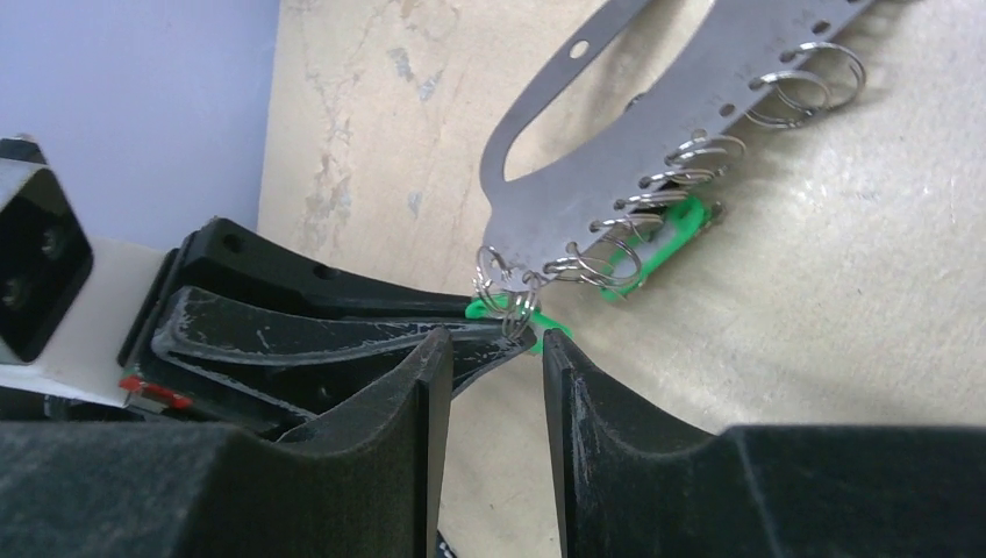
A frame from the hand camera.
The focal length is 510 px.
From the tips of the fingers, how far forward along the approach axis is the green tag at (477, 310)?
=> 2.7 centimeters.
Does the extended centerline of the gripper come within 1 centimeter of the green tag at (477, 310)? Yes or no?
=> No.
